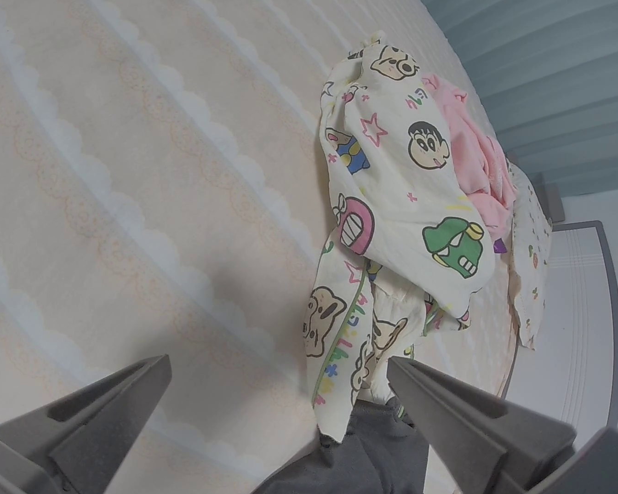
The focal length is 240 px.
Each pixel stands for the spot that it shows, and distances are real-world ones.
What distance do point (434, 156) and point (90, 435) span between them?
219mm

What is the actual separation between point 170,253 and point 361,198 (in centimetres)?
11.9

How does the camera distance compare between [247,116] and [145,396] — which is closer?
[145,396]

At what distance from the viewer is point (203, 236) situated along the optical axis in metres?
0.13

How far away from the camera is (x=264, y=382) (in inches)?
5.82

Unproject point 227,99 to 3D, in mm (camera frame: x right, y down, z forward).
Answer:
(-55, -105, 146)

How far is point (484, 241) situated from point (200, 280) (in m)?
0.19

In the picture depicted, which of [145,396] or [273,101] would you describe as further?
[273,101]

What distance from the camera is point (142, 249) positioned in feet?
0.36

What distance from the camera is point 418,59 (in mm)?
389

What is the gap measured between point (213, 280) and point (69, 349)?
0.09 metres

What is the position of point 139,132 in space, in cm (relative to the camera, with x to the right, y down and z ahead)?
(-9.7, -6.8, 11.0)

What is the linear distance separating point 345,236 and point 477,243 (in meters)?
0.09

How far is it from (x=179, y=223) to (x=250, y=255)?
49 millimetres

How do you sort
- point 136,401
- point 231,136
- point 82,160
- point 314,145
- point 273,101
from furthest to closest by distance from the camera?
point 314,145
point 273,101
point 231,136
point 82,160
point 136,401

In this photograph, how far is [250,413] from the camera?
0.14 meters

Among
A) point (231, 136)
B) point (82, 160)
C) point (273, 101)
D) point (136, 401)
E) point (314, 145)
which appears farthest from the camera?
point (314, 145)

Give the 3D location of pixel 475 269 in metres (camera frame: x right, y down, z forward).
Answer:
(0.114, 0.015, 0.147)

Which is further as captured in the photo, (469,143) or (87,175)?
(469,143)

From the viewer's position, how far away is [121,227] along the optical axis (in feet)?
0.34

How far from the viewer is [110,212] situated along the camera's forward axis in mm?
99

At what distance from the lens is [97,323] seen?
90 millimetres

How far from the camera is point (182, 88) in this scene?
12.6 centimetres
